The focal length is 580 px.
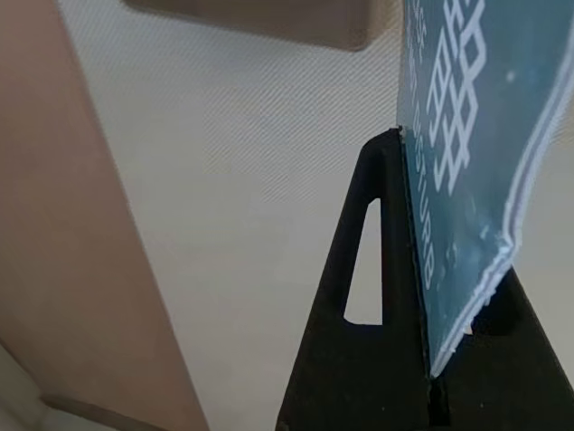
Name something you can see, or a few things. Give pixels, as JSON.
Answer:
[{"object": "sign", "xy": [492, 35]}]

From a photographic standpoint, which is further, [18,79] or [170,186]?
[18,79]

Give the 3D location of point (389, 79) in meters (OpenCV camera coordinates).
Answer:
(0.033, -0.044, 0.185)

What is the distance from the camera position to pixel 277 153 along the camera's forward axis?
230 mm

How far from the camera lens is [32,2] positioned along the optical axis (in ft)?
0.975

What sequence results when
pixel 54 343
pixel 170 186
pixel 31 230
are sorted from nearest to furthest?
pixel 170 186 < pixel 31 230 < pixel 54 343

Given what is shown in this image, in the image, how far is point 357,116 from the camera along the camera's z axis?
202 mm

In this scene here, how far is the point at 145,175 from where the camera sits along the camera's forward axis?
268mm

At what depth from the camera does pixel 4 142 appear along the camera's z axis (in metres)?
0.405

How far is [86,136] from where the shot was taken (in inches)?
14.66

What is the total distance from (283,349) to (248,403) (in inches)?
4.85

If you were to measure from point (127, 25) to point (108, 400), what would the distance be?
0.737 metres

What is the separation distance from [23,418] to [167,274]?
59.3cm

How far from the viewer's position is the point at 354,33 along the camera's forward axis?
155 mm

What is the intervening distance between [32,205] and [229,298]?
214mm

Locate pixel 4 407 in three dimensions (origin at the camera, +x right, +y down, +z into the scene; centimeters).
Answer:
(-34.1, 23.1, 76.0)

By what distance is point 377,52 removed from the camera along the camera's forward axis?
0.588ft

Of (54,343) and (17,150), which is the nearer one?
(17,150)
